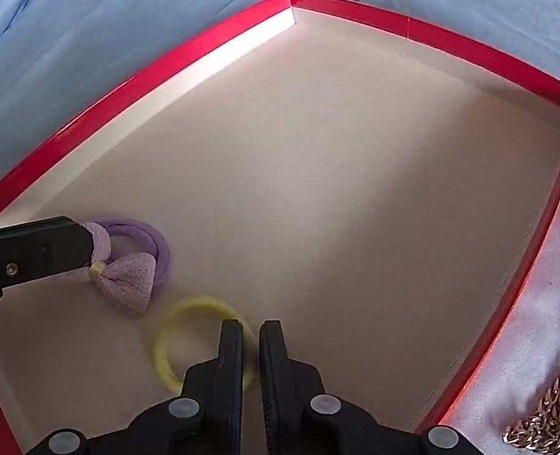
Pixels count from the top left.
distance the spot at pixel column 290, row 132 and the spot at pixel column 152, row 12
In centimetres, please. 27.4 centimetres
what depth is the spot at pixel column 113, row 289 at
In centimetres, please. 14.0 centimetres
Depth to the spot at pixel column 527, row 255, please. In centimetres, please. 11.1 centimetres
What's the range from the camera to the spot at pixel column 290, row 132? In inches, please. 7.5 inches
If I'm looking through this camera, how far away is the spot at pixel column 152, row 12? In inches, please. 13.6 inches
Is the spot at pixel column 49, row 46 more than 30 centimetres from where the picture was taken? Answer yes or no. yes
